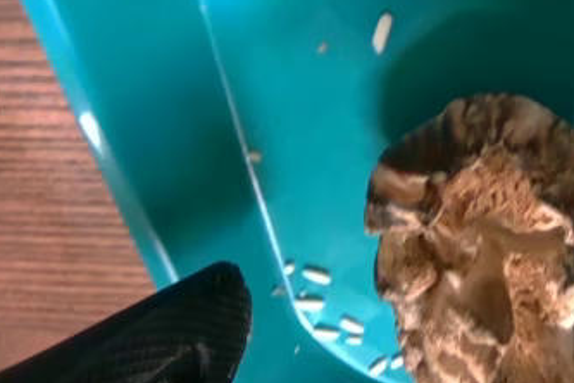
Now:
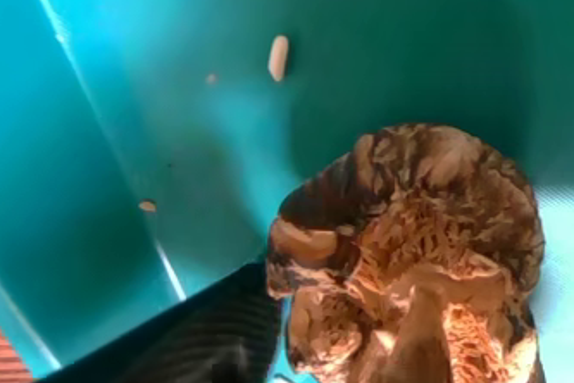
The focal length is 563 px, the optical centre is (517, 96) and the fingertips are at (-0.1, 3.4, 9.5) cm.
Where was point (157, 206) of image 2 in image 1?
[262, 154]
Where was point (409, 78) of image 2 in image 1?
[490, 49]
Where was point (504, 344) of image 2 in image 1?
[559, 286]
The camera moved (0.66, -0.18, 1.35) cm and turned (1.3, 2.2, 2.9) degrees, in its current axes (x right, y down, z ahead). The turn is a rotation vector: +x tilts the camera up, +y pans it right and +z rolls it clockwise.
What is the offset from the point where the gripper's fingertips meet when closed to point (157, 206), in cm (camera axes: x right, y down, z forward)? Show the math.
Match in image 1: (262, 154)
Lens distortion: small
Corrected for the turn = (262, 154) rotated by (-1.3, -2.2, -2.9) degrees = (238, 182)
Shift in x = 238 - 157 = 81 px
Pixels from centre = 238 - 517 = -279 px
Depth = (focal length × move right - pixels from centre × move ahead) / shift = (563 × 0.66 - (-279) × 1.35) / 81 = (371.58 - (-376.65)) / 81 = 748.23 / 81 = 9.2 cm
Right of the camera = (x - centre x) × depth / focal length = (157 - 517) × 9.2 / 563 = -5.9 cm
Down from the camera = (y - centre y) × depth / focal length = (206 - 96) × 9.2 / 563 = 1.8 cm
From the fingertips = (right, down, depth) - fingertips = (-5.9, 1.8, 9.2) - (-0.1, 3.4, 9.5) = (-5.8, -1.6, -0.3) cm
Between the fingers? no
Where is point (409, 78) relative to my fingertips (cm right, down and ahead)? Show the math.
Match in image 1: (490, 49)
Lens distortion: small
Corrected for the turn = (490, 49) rotated by (-1.3, -2.2, -2.9) degrees = (466, 64)
Shift in x = 466 - 409 = 57 px
Pixels from centre = 466 - 517 = -51 px
Depth = (focal length × move right - pixels from centre × move ahead) / shift = (563 × 0.66 - (-51) × 1.35) / 57 = (371.58 - (-68.85)) / 57 = 440.43 / 57 = 7.7 cm
Right of the camera = (x - centre x) × depth / focal length = (409 - 517) × 7.7 / 563 = -1.5 cm
Down from the camera = (y - centre y) × depth / focal length = (78 - 96) × 7.7 / 563 = -0.2 cm
From the fingertips = (right, down, depth) - fingertips = (-1.5, -0.2, 7.7) - (-0.1, 3.4, 9.5) = (-1.4, -3.6, -1.8) cm
Between the fingers? no
